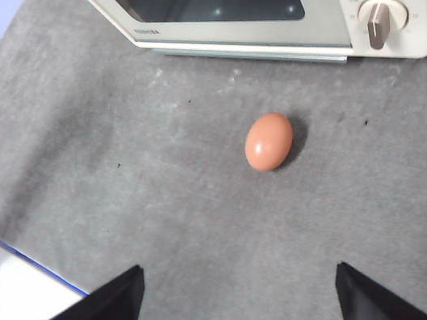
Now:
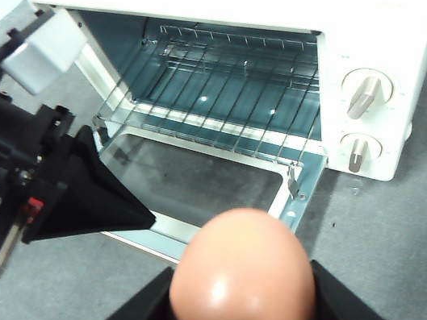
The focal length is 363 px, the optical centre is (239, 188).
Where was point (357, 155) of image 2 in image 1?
[374, 23]
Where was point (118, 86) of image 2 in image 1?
[128, 13]
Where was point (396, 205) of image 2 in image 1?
out of view
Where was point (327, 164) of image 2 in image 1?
[352, 51]
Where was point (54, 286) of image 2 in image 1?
[103, 219]
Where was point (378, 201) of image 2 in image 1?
[420, 87]
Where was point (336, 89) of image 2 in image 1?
out of view
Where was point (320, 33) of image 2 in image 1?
out of view
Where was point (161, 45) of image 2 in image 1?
out of view
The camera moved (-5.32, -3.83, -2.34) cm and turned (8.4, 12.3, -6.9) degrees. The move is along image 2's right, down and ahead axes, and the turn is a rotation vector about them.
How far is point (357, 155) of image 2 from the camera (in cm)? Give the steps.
Match in image 1: (374, 23)
Lens distortion: small
Corrected for the turn = (374, 23) rotated by (-8.4, -12.3, 6.9) degrees = (300, 102)
Parallax in x = 300 - 357 = -57 px
Pixels from centre = 300 - 239 = 61 px
Depth = (focal length × move right - pixels from centre × move ahead) / parallax = (363 × (-5.32) - 61 × (-2.34)) / (-57) = (-1931.16 - (-142.74)) / (-57) = -1788.42 / (-57) = 31.4 cm
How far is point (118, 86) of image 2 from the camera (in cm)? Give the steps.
Match in image 1: (128, 13)
Lens distortion: small
Corrected for the turn = (128, 13) rotated by (-8.4, -12.3, 6.9) degrees = (66, 46)
Parallax in x = 66 - 118 = -52 px
Pixels from centre = 66 - 239 = -173 px
Depth = (focal length × move right - pixels from centre × move ahead) / parallax = (363 × (-5.32) - (-173) × (-2.34)) / (-52) = (-1931.16 - 404.82) / (-52) = -2335.98 / (-52) = 44.9 cm
